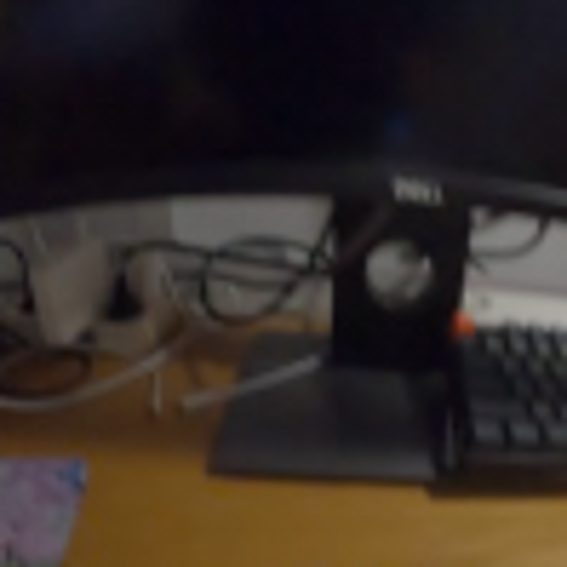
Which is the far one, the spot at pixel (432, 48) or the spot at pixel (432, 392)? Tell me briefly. The spot at pixel (432, 392).
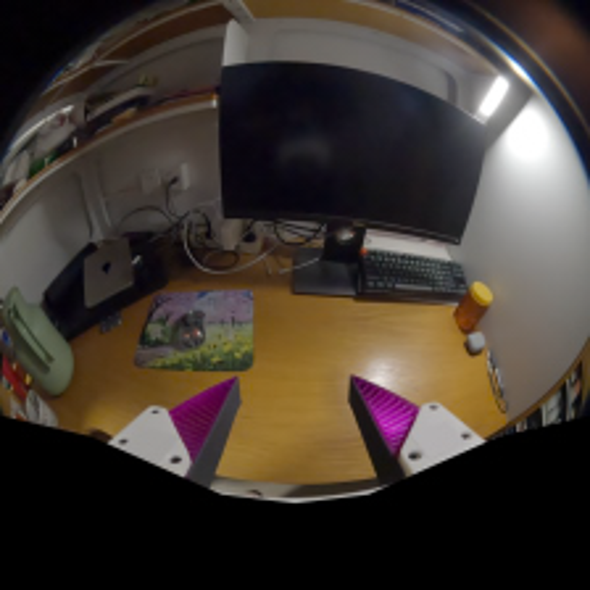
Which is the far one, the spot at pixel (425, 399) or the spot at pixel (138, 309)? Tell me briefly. The spot at pixel (138, 309).
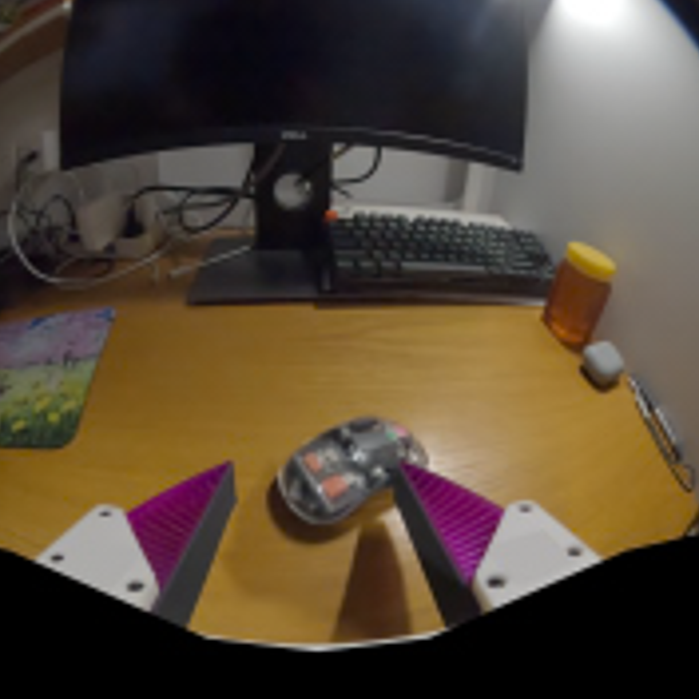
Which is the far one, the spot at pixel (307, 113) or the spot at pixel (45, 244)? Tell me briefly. The spot at pixel (45, 244).
